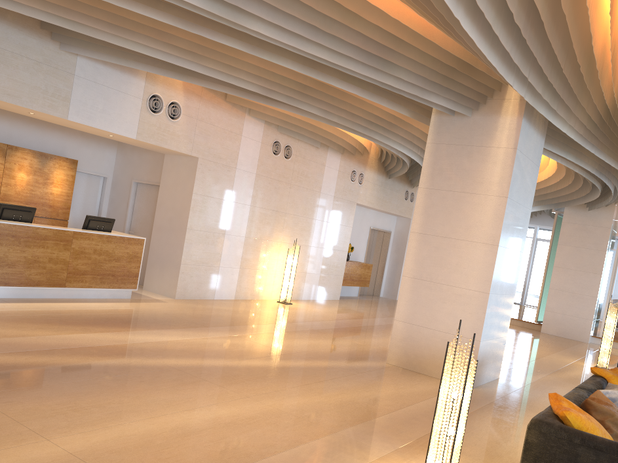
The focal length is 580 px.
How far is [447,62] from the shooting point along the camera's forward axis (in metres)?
6.83

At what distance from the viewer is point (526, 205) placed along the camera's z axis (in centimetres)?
813

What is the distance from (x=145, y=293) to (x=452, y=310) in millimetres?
5741

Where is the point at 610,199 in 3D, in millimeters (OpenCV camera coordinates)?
(6797, -723, 12992)

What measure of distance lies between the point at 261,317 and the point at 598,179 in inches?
279

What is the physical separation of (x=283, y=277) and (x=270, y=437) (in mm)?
8213

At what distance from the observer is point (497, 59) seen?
5.66 metres

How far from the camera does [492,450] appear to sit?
16.5ft

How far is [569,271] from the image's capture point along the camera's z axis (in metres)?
15.7

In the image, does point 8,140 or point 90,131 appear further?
point 8,140

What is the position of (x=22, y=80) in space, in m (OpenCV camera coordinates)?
(-3.77, -1.99, 7.86)

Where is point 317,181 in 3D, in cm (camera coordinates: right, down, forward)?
(20, -118, 1371)

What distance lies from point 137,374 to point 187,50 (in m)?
4.37

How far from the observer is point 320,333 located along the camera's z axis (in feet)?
31.6

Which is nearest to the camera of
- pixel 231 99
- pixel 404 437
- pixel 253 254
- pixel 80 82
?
pixel 404 437

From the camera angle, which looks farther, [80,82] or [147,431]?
[80,82]

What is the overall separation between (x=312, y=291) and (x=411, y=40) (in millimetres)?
8633

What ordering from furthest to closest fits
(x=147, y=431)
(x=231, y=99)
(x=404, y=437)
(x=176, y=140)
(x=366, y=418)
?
(x=231, y=99) → (x=176, y=140) → (x=366, y=418) → (x=404, y=437) → (x=147, y=431)

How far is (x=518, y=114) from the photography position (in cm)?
740

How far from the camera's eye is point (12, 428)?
3842mm

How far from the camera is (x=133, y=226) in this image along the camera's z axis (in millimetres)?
11863

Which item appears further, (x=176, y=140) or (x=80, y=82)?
(x=176, y=140)

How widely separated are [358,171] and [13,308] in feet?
31.2
